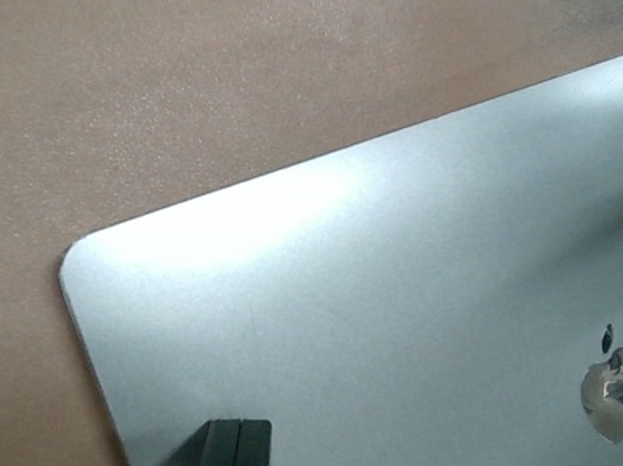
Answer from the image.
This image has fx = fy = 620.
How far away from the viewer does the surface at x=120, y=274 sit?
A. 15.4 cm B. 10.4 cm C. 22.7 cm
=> A.
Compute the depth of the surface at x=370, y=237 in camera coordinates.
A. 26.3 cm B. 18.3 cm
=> B.
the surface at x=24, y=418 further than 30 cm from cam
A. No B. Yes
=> A.
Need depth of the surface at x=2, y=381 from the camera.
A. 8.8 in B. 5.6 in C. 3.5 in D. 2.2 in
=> B.
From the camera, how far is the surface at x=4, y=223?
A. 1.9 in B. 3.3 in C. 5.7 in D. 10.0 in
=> C.
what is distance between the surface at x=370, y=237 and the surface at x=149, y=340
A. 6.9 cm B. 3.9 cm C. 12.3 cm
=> A.
